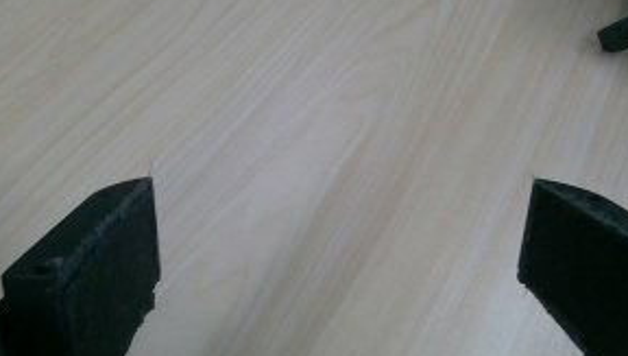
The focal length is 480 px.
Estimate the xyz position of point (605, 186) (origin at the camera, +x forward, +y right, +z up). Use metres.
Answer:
(0.281, 0.170, -0.005)

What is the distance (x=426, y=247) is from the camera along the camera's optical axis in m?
0.254

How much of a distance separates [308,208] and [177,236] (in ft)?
0.232

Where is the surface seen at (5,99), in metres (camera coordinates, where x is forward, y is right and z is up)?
(0.274, -0.184, 0.047)

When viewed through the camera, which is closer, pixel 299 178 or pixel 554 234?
pixel 554 234

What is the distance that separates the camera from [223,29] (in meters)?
0.315

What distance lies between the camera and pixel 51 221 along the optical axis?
9.53 inches

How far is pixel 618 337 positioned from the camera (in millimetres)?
74

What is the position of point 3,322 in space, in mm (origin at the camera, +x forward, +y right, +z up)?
(62, -42, -20)

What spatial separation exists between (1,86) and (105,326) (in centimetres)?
27.1

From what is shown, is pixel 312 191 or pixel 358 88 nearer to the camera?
pixel 312 191

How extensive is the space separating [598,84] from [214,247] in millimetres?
271

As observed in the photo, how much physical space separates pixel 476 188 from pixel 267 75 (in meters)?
0.144

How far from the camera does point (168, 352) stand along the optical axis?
21.9 centimetres

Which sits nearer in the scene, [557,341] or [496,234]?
[557,341]

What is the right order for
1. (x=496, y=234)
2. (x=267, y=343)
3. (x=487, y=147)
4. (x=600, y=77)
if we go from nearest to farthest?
(x=267, y=343)
(x=496, y=234)
(x=487, y=147)
(x=600, y=77)

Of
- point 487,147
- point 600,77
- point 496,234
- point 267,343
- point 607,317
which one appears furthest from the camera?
point 600,77

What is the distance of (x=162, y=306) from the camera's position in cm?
22.8

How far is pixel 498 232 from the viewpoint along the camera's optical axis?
10.29 inches

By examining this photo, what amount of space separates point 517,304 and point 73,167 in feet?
0.813

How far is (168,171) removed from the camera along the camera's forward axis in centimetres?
26.2

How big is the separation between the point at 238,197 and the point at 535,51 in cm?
22.8

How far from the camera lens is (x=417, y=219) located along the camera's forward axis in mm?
261
